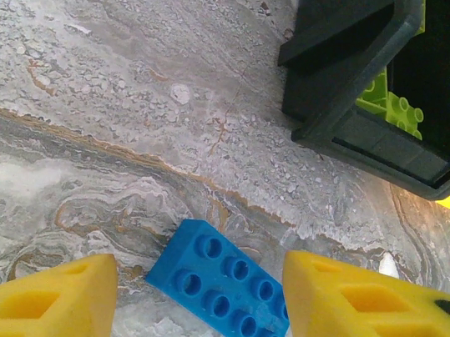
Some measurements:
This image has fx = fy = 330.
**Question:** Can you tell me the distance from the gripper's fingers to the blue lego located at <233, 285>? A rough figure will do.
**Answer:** 0.05 meters.

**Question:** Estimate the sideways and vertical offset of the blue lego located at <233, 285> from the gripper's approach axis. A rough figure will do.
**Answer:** Right: 0.01 meters, down: 0.04 meters.

